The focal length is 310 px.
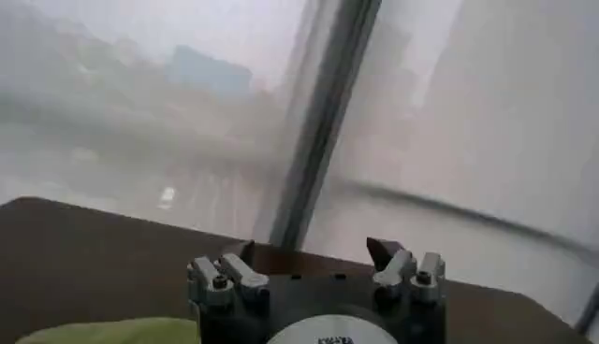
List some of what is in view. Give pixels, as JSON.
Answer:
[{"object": "T-shirt", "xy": [102, 332]}]

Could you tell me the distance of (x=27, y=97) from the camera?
25.05 inches

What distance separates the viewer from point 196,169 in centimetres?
75.6

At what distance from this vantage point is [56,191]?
0.694 metres

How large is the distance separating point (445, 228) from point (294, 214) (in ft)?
1.544

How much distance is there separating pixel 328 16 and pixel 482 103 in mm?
483

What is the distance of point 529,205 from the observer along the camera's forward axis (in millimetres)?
953

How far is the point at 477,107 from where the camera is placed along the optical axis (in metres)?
0.841

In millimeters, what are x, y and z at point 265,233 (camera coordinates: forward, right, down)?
(843, -88, 166)

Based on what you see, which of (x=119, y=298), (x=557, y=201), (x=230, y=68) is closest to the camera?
(x=119, y=298)

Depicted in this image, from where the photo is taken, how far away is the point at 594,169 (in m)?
0.943

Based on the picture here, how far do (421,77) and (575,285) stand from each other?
92.2 centimetres

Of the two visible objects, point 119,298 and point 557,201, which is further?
point 557,201

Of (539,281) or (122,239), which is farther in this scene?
(539,281)

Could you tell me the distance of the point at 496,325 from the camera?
0.620 metres

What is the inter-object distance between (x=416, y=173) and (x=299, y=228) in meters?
0.364

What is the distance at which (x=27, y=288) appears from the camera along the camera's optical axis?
14.43 inches

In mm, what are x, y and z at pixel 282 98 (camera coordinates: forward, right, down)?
(749, -37, -179)
